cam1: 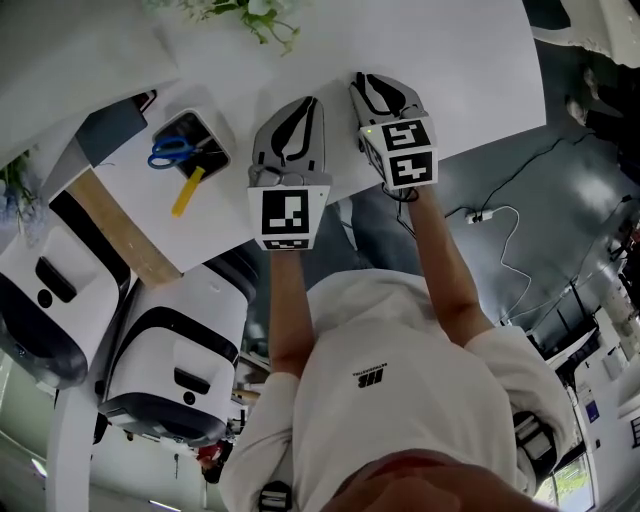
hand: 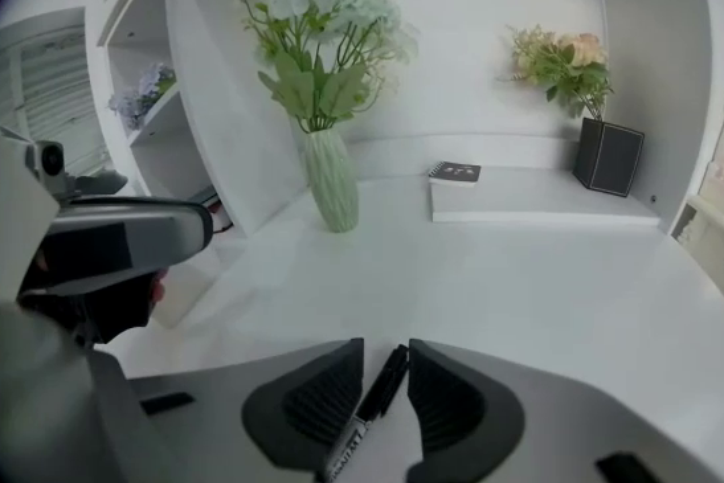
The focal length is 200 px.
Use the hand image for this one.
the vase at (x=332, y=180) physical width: 2.1 in
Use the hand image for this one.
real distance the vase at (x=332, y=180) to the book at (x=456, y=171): 9.1 in
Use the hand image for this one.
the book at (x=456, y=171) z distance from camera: 13.3 in
